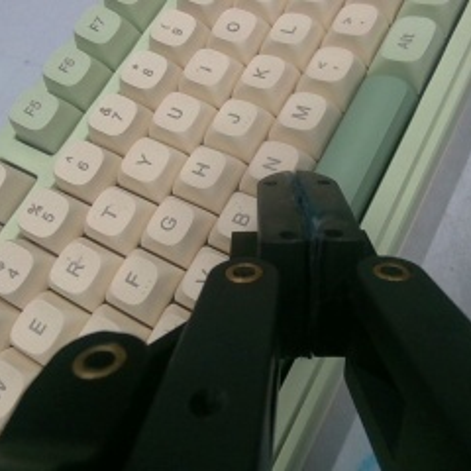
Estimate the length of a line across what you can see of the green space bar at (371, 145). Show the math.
Physical size ~ 1.8 cm
Opposite edges: (336, 128), (391, 155)
Size in the image = sqrt((391 - 336)**2 + (155 - 128)**2) = 61 px
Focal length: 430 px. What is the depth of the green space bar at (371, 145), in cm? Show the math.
Depth = focal length * physical size / size in the image = 430 * 1.8 / 61 = 12.7 cm
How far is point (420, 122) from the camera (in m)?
0.128
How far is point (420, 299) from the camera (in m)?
0.070
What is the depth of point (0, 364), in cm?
11.6
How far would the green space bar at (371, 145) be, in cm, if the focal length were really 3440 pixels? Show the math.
Depth = focal length * physical size / size in the image = 3440 * 1.8 / 61 = 101.5 cm
